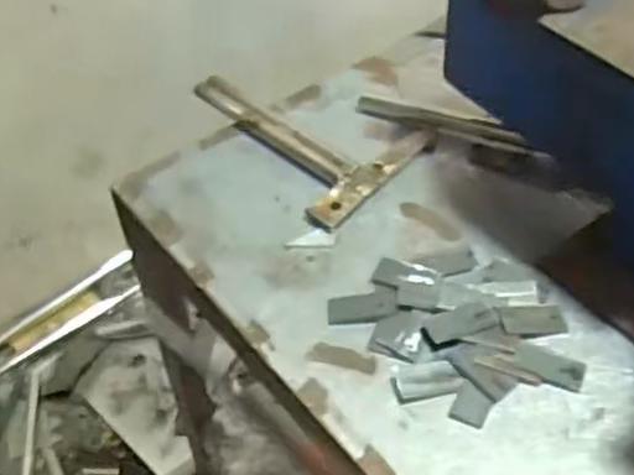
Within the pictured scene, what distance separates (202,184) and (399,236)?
0.578 ft

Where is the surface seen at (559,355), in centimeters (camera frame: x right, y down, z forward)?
(16.8, 8.2, 60.2)

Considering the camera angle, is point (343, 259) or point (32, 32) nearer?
point (343, 259)

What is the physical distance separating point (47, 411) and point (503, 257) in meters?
0.750

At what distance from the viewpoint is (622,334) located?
0.615 meters

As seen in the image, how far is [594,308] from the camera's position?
0.631m

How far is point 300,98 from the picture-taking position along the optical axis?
82.7 centimetres

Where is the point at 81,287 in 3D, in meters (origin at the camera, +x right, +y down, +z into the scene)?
(-0.359, 0.076, 1.338)

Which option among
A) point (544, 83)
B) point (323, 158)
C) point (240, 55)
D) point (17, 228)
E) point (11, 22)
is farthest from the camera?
point (240, 55)

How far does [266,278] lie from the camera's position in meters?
0.671

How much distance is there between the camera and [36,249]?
1.253 metres

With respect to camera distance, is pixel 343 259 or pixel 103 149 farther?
pixel 103 149

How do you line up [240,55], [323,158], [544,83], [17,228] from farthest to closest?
[240,55], [17,228], [323,158], [544,83]

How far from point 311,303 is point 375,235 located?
81 mm

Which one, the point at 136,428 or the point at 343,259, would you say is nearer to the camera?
the point at 343,259

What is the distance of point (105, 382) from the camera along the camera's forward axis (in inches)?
47.84

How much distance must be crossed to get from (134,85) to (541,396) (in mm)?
854

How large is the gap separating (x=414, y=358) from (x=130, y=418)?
0.668 metres

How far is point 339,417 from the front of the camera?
0.583 meters

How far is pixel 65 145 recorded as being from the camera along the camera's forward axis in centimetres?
120.5

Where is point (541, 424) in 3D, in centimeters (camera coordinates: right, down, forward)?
(14.8, 12.4, 57.0)

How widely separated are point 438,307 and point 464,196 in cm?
12.6

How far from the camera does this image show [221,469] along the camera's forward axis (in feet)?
3.321
